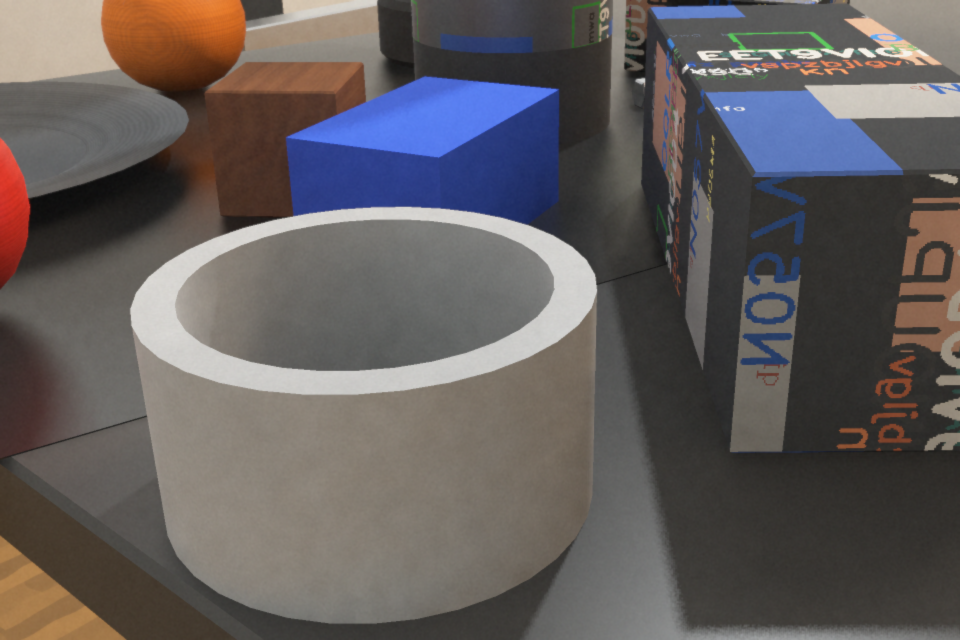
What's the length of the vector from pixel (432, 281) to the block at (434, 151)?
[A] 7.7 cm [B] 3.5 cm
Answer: [A] 7.7 cm
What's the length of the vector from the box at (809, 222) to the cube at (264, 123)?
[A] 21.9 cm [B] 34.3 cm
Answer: [A] 21.9 cm
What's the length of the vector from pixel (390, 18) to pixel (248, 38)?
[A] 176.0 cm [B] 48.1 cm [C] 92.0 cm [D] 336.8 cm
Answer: [A] 176.0 cm
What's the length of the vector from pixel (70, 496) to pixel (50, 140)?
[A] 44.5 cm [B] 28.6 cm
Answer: [B] 28.6 cm
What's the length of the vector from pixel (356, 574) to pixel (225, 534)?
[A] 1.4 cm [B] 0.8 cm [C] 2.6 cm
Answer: [C] 2.6 cm
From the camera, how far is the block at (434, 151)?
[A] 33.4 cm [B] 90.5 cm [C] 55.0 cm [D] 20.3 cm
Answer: [A] 33.4 cm
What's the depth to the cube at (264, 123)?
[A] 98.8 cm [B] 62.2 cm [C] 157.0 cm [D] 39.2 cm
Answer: [D] 39.2 cm
